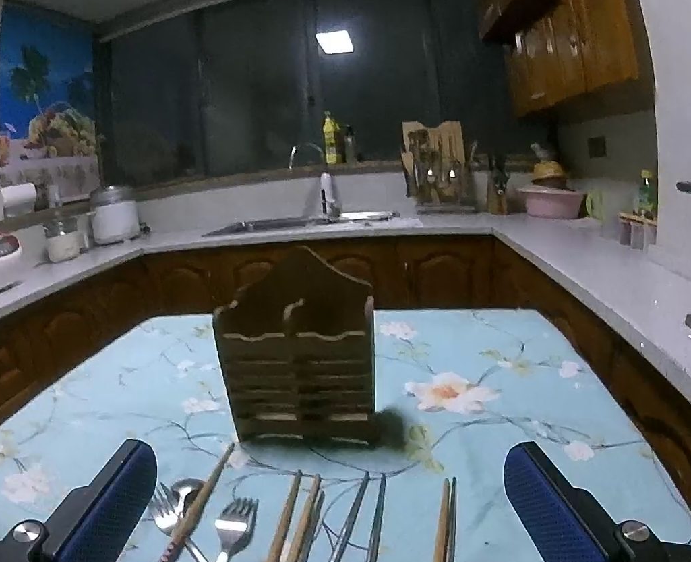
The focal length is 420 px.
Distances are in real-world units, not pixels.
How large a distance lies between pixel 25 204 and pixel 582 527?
2158 mm

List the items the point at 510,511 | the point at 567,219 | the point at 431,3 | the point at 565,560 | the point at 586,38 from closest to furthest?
the point at 565,560, the point at 510,511, the point at 586,38, the point at 567,219, the point at 431,3

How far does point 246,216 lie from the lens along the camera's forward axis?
2165mm

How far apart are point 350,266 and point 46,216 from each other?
4.895ft

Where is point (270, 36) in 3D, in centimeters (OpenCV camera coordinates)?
(-40.8, -141.5, 207.0)

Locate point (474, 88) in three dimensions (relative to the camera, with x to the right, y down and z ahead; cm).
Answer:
(71.2, -107.3, 205.4)

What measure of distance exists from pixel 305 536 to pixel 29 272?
1734 millimetres

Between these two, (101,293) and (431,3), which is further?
(431,3)

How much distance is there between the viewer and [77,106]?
1.959 metres

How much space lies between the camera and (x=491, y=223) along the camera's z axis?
60.89 inches

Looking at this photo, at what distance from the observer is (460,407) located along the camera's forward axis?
427 millimetres

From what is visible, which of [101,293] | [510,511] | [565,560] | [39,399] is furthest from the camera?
[101,293]

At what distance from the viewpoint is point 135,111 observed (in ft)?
7.251

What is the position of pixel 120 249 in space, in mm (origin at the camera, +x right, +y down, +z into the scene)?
(-1016, -164, 1691)

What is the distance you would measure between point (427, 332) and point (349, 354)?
0.300m

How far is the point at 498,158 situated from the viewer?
6.226 feet

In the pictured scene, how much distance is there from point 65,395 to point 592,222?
1.786 metres

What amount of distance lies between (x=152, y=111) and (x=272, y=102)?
761 millimetres

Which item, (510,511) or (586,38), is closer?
(510,511)

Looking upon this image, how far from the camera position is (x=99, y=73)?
6.888ft

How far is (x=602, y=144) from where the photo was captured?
1531 millimetres

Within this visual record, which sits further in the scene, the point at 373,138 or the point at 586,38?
the point at 373,138

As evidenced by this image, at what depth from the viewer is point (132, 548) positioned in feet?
0.800
